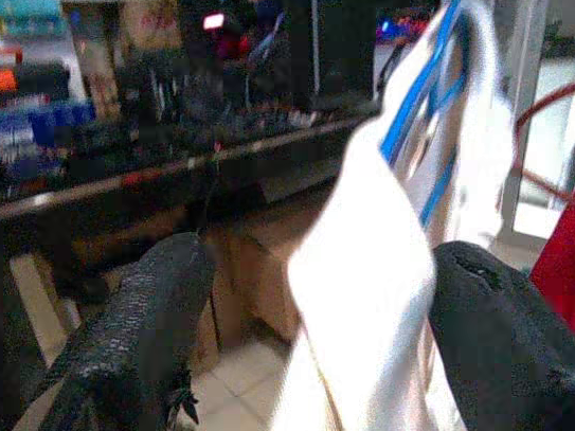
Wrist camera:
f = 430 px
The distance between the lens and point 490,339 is 7 cm.
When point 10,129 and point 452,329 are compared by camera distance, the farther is point 10,129.
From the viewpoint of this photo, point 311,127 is 83 cm away.
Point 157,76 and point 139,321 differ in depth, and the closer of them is point 139,321.
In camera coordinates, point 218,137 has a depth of 78 cm.
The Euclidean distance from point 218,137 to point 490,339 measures 74 cm.
